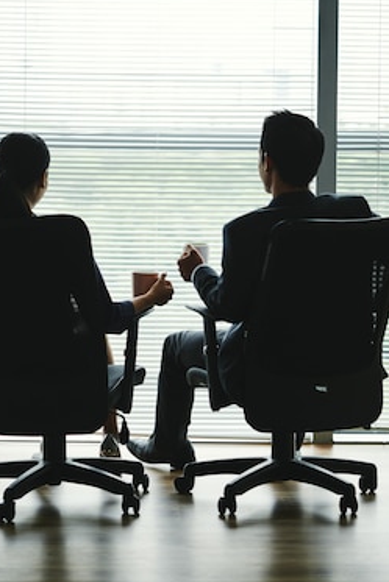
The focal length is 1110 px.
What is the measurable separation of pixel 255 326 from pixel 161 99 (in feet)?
4.93

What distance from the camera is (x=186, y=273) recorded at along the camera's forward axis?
3.81 m

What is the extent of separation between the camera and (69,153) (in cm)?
464

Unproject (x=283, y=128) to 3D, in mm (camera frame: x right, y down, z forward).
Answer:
(289, -527, 3600)

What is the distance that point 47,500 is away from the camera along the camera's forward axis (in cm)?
382

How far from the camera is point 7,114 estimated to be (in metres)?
4.61

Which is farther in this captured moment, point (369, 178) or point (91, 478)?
point (369, 178)

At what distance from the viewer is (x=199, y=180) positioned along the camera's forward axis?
4679 millimetres

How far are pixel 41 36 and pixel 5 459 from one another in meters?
1.73

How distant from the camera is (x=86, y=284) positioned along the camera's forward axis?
11.1 feet

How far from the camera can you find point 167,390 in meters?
4.13

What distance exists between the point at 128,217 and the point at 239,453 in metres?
1.08

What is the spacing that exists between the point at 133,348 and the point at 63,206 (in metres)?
1.20

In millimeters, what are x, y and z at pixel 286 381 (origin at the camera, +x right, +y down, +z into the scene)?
(292, 287, 3555)

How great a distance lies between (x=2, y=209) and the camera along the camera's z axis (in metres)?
3.53

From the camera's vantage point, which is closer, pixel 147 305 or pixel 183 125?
pixel 147 305

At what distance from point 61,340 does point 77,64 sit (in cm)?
158

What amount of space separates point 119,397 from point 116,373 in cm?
11

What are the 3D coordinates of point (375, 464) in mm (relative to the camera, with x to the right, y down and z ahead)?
(695, 665, 4333)

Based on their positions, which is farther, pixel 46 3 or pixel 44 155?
pixel 46 3

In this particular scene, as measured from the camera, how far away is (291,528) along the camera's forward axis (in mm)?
3539
